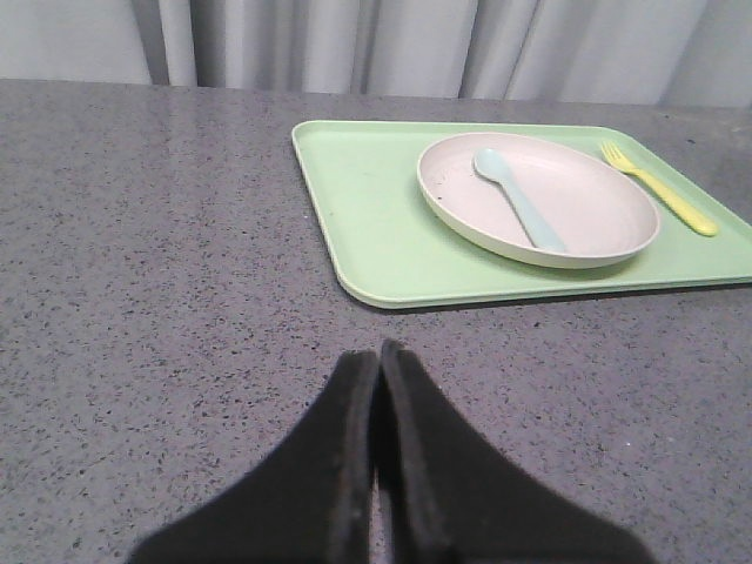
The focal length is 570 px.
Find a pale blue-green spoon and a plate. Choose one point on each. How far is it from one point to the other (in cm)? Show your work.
Pale blue-green spoon: at (491, 167), depth ≈ 52.0 cm
Plate: at (602, 214), depth ≈ 48.9 cm
Gap across the image ≈ 9.8 cm
Depth gap = 52.0 − 48.9 = 3.1 cm
Total distance = √(gap across the image² + depth gap²) = √(9.8² + 3.1²) = 10.3 cm
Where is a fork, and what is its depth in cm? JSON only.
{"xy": [709, 223], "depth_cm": 50.1}
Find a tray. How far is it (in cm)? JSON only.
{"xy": [397, 259], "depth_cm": 41.1}
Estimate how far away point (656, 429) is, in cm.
31.9
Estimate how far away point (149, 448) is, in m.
0.269
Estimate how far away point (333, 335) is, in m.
0.344
